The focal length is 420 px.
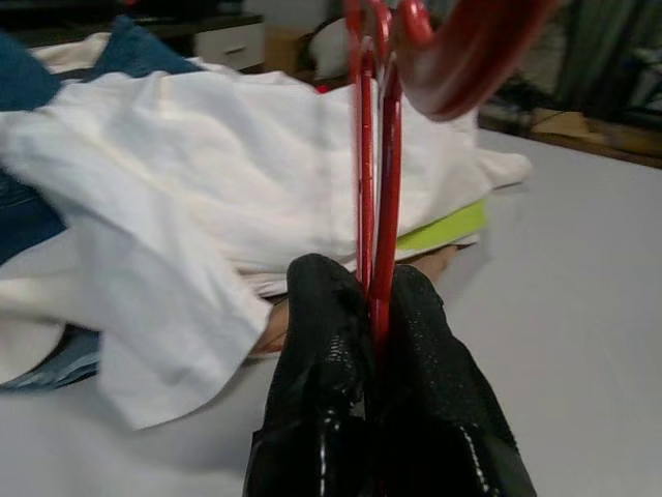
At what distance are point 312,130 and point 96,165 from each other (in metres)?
0.133

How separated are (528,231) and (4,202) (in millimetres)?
403

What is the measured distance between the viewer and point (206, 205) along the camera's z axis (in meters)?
0.231

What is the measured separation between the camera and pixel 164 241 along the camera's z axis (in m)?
0.204

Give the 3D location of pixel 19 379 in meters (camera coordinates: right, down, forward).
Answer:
(-0.155, 0.065, 0.207)

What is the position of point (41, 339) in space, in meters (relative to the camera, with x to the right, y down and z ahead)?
(-0.154, 0.048, 0.220)

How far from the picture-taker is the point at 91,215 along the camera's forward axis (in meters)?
0.217

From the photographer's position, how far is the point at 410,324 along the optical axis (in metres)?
0.069

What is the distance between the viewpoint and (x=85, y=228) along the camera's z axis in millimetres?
217

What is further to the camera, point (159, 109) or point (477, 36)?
point (159, 109)

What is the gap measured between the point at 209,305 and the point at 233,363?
0.030 meters

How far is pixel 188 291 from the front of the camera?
0.643 ft

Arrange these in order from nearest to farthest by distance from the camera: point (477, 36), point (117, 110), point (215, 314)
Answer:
point (477, 36) < point (215, 314) < point (117, 110)

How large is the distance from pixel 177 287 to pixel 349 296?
0.144m

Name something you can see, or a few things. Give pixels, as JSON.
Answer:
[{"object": "red rods", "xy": [377, 208]}]

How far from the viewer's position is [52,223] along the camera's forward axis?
27.2 cm

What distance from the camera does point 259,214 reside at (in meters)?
0.233

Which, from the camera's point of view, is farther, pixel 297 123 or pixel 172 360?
pixel 297 123
